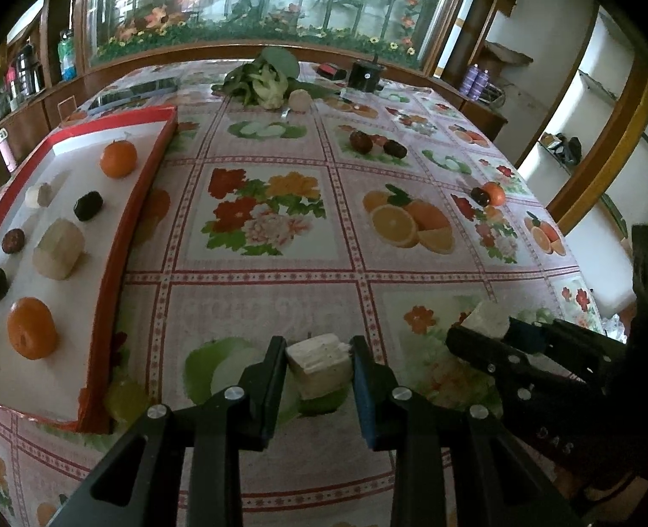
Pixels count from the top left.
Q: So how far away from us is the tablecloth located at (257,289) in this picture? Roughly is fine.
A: ~0.14 m
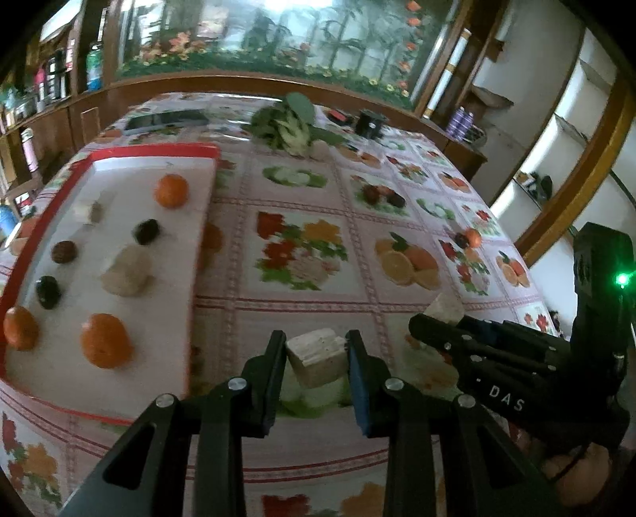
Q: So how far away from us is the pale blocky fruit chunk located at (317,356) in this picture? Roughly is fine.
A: ~0.10 m
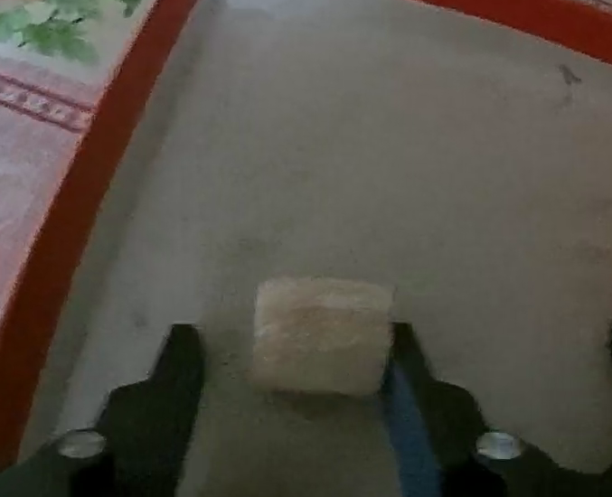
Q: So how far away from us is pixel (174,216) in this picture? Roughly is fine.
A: ~0.14 m
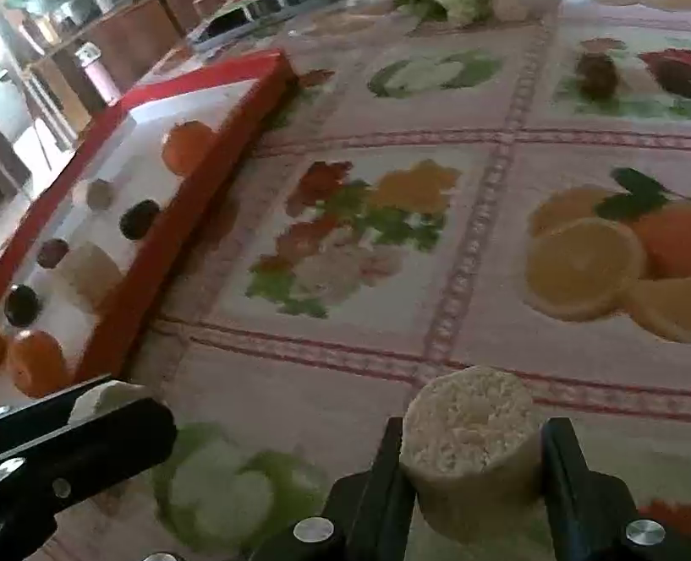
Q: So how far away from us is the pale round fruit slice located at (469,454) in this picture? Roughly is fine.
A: ~0.09 m
